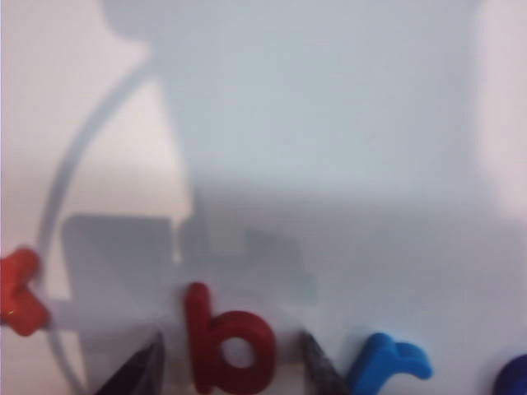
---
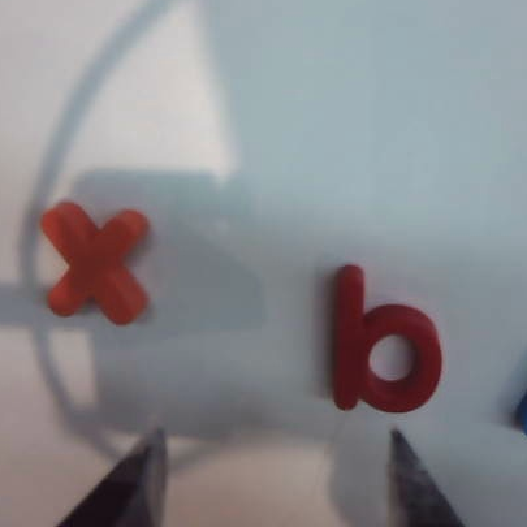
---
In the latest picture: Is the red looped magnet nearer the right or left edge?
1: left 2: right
2
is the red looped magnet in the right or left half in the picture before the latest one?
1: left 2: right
1
